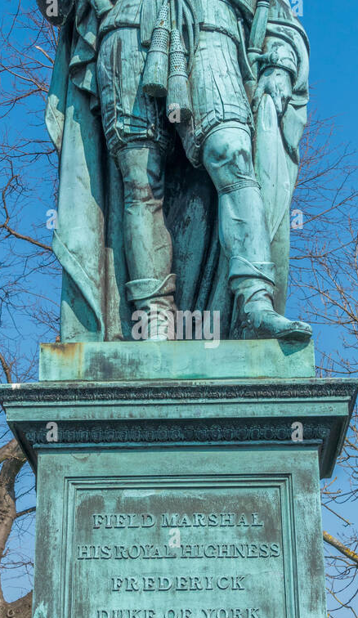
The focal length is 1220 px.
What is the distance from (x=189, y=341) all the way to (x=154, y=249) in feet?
2.60

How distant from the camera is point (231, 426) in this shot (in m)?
6.07

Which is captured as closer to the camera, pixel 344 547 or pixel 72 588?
pixel 72 588

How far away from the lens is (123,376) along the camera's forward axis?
6322 millimetres

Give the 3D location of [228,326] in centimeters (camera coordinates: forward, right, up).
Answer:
(682, 28, -10)

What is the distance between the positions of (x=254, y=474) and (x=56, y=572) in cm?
108

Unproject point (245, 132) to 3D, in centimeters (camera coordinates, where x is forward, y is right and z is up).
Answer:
(694, 37, 99)

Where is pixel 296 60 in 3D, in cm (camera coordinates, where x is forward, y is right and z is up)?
(743, 70, 149)

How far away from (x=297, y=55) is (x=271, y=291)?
1.67 metres

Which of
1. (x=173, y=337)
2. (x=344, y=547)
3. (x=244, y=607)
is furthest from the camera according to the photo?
(x=344, y=547)

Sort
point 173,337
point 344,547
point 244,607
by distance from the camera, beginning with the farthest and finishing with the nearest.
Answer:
point 344,547
point 173,337
point 244,607

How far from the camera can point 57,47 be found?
765 cm

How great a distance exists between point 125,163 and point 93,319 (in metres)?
0.91

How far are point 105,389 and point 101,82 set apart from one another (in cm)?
205

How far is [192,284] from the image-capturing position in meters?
7.13

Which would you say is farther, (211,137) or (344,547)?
(344,547)

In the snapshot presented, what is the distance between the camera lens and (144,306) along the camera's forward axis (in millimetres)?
6808

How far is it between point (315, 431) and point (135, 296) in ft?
4.48

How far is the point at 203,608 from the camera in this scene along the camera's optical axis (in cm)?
574

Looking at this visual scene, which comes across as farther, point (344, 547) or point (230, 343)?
point (344, 547)

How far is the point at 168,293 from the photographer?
693 centimetres

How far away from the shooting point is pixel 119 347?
21.0ft

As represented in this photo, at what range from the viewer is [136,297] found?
6830mm
